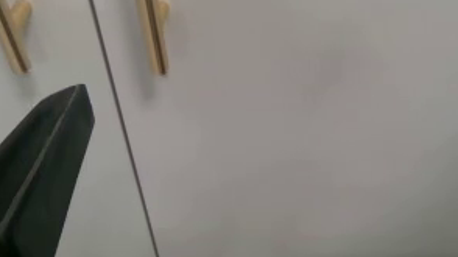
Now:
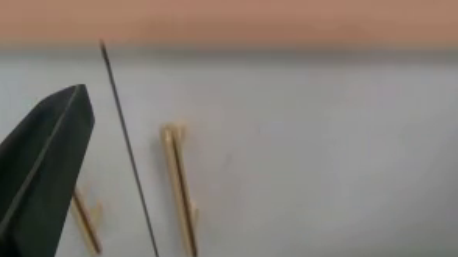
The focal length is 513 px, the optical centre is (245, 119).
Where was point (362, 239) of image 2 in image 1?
[412, 72]
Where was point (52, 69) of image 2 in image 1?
out of view
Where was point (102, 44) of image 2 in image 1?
out of view
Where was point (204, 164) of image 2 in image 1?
out of view
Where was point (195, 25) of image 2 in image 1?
out of view
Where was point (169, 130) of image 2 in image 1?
out of view
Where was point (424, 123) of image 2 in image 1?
out of view
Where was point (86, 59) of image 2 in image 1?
out of view
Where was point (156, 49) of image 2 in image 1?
out of view
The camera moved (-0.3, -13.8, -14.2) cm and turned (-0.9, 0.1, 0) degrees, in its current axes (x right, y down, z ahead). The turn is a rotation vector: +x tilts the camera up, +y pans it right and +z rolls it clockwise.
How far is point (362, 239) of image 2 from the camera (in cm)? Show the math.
Same point in image 1: (412, 72)
Lens distortion: small
With the camera's turn undone = (412, 72) rotated by (0.9, -0.1, 0) degrees = (411, 64)
Shift in y = 64 - 239 = -175 px
Pixels from centre = 64 - 119 = -55 px
Depth = (focal length * move down - pixels from centre * move ahead) / shift = (513 * (-13.8) - (-55) * (-14.2)) / (-175) = (-7079.4 - 781) / (-175) = -7860.4 / (-175) = 44.9 cm
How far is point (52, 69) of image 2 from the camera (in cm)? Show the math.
Same point in image 1: out of view, so can't triangulate
Estimated depth: about 31.4 cm
